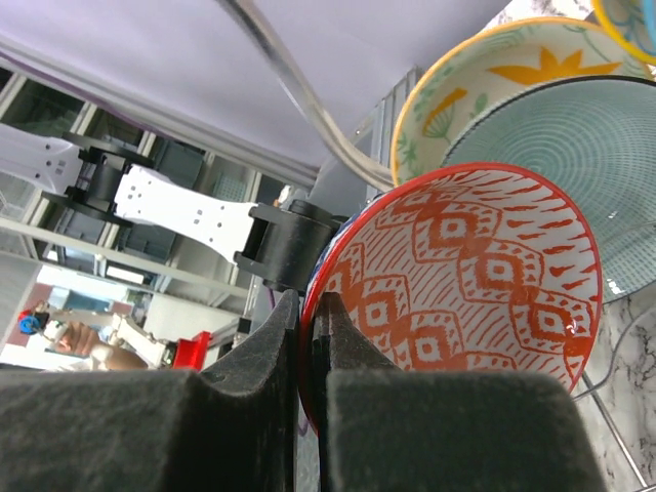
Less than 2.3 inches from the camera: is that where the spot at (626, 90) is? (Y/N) N
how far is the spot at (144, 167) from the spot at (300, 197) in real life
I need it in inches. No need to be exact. ~15 inches
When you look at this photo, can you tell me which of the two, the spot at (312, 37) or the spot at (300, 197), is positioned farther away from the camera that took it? The spot at (300, 197)
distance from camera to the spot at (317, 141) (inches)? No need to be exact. ~27 inches
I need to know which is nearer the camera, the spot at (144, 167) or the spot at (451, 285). The spot at (451, 285)
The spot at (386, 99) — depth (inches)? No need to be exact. ~23 inches
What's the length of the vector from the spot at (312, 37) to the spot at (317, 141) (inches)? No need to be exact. ~8 inches
